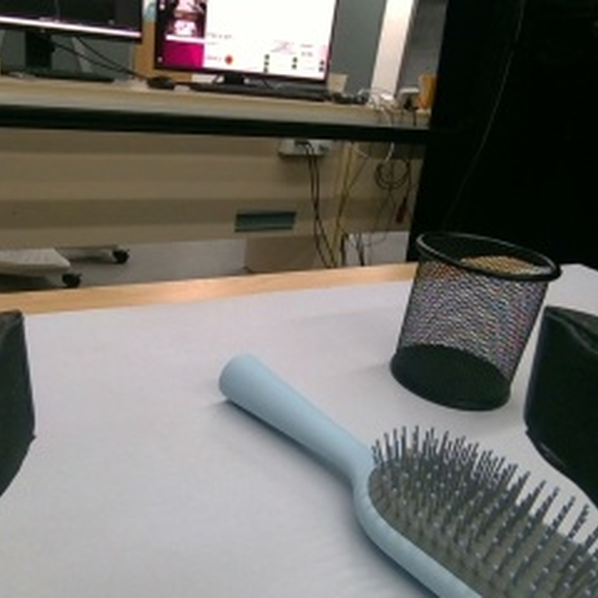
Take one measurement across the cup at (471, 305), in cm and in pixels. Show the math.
Physical span ≈ 12.4 cm
Edge pixels: (439, 403), (494, 240)
Span in pixels = √((494 − 439)² + (403 − 240)²) = 172 px
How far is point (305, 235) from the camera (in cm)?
179.2
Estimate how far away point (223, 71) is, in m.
1.767
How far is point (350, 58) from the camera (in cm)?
285.3
